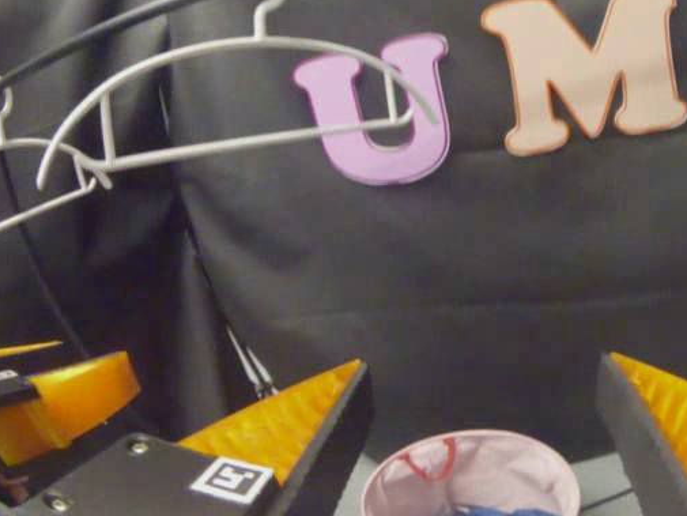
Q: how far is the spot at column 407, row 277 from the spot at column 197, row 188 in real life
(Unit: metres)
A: 0.50 metres
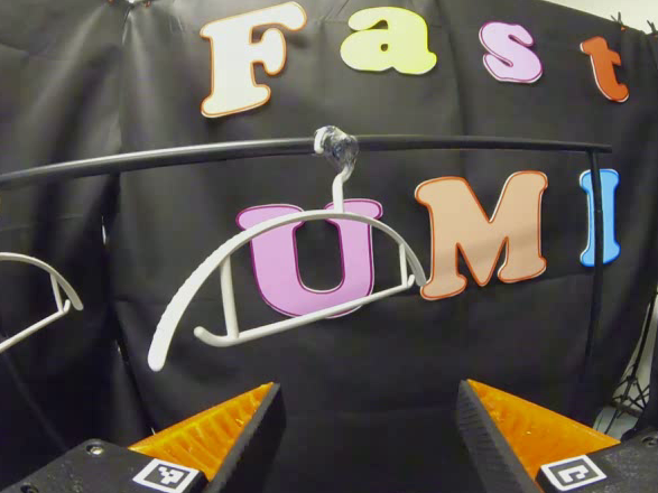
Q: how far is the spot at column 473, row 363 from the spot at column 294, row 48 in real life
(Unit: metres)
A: 0.97 metres
